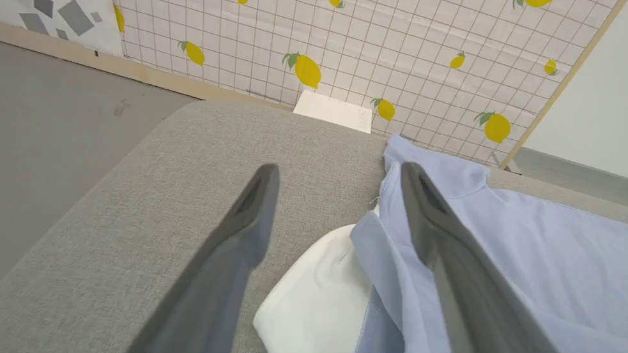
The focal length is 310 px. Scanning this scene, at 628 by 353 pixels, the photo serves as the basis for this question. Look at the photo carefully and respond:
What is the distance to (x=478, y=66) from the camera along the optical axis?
2.465 ft

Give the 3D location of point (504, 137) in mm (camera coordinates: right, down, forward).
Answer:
(543, -111, 864)

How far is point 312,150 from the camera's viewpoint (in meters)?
0.362

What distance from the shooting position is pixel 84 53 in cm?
92.6

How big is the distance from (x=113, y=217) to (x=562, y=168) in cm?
129.1

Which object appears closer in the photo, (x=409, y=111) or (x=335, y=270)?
(x=335, y=270)

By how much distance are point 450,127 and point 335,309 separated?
783 mm

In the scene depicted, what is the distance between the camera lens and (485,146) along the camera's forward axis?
89.1 centimetres

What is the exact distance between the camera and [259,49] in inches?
32.47

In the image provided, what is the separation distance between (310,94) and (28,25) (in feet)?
2.839

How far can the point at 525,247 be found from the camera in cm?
30.9

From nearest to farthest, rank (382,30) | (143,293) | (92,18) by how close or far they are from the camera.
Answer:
(143,293) < (382,30) < (92,18)

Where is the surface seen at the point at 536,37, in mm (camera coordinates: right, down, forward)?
(523, -325, 684)

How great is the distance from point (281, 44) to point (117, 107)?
1.603 feet

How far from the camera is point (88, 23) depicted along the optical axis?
85.7 centimetres

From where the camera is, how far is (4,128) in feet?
2.424

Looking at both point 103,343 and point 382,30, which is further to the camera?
point 382,30
